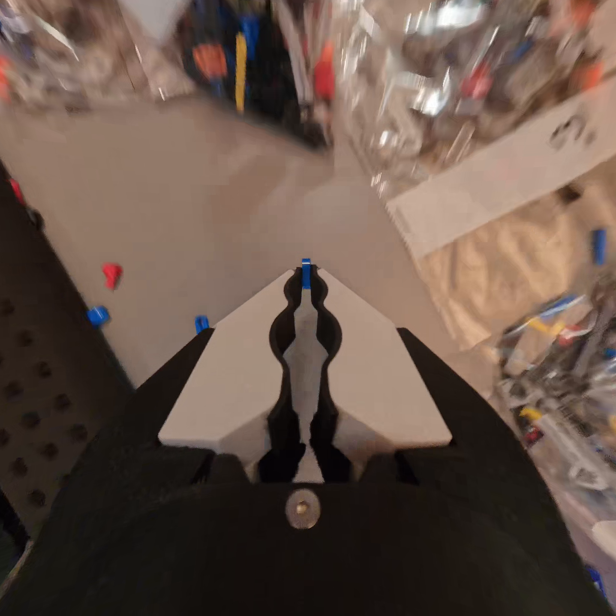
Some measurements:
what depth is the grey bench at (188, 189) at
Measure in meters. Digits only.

0.196

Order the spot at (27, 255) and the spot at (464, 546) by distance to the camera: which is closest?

spot at (464, 546)

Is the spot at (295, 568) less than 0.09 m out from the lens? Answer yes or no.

Yes

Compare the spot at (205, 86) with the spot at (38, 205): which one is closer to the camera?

spot at (205, 86)

